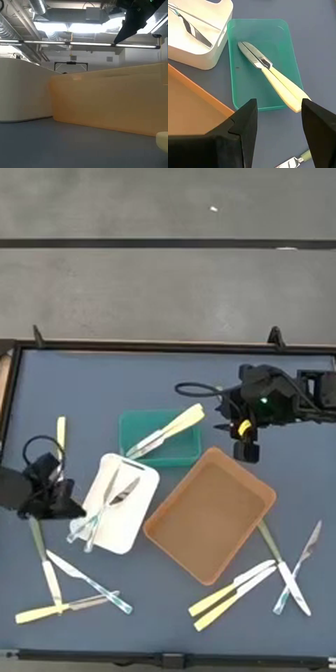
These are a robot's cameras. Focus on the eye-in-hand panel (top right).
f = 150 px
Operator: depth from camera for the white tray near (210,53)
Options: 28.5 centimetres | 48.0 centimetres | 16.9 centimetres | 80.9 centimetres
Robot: 28.5 centimetres
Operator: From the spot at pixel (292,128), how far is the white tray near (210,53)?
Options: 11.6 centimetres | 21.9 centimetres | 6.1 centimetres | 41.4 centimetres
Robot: 21.9 centimetres
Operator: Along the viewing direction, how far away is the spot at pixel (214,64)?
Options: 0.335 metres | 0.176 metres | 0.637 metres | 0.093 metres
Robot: 0.335 metres
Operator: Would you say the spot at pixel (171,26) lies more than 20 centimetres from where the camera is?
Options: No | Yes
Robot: Yes
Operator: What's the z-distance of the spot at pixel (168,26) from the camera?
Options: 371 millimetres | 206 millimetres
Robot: 371 millimetres
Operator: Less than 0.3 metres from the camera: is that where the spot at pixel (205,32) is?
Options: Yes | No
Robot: No
